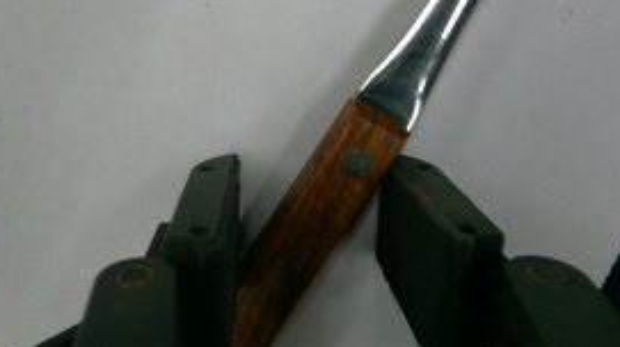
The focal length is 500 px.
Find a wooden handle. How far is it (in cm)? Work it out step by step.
Location: (332, 188)
Edge pixels: (250, 250), (306, 286)
Size in pixels = √((306 − 250)² + (286 − 250)²) = 67 px
True size ≈ 1.2 cm
Distance = focal length × true size ÷ size in pixels = 500 × 1.2 ÷ 67 = 9.0 cm
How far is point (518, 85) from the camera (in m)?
0.10
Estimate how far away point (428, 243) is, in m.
0.07
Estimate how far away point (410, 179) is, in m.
0.09
